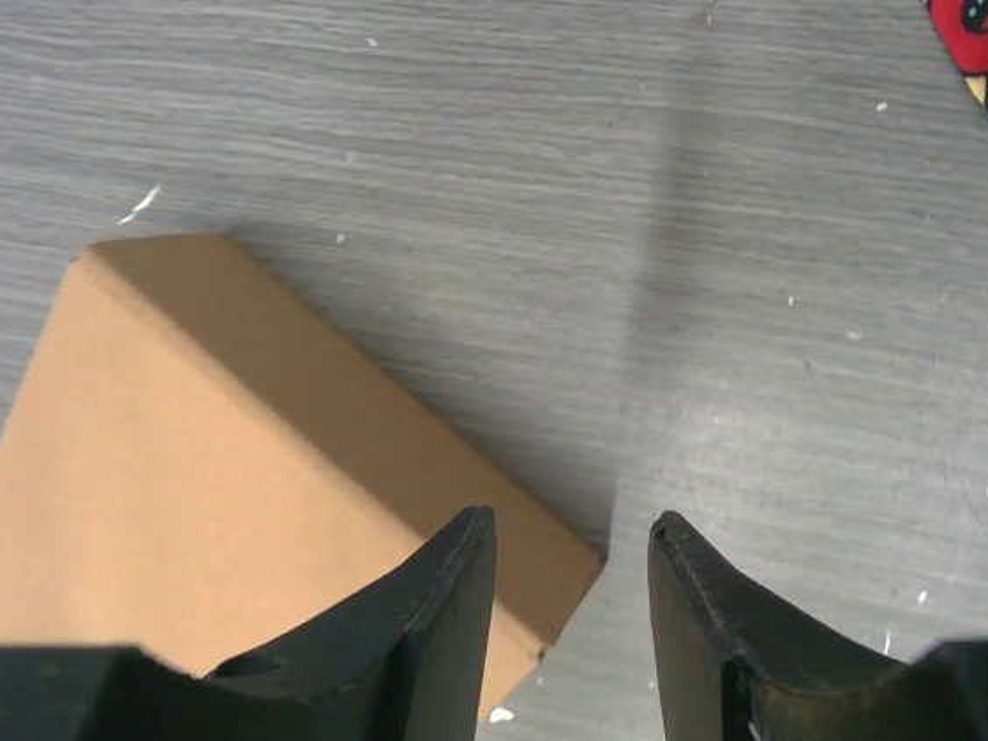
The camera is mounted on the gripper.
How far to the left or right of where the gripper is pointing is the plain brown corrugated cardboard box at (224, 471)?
10.5 cm to the left

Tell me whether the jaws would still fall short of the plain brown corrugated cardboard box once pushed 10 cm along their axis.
no

